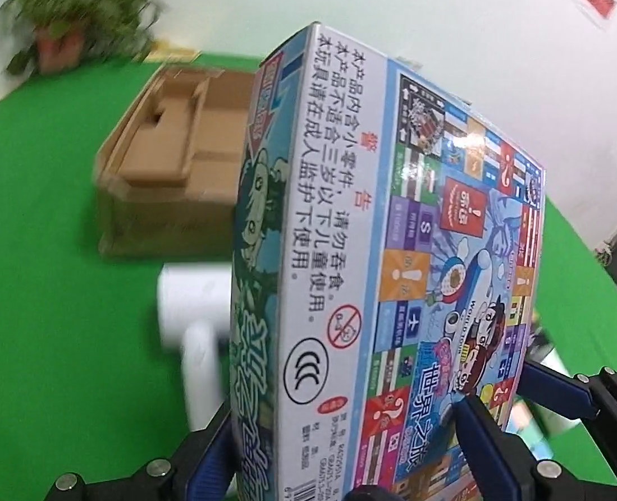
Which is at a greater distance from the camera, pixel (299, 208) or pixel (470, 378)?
pixel (470, 378)
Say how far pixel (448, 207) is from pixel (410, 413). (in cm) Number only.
5.8
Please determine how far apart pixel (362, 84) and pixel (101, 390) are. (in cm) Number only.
22.8
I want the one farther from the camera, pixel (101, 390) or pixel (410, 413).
pixel (101, 390)
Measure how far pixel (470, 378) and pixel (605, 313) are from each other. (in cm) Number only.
53.5
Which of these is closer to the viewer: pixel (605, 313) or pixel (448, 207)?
pixel (448, 207)
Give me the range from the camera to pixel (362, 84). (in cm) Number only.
7.0
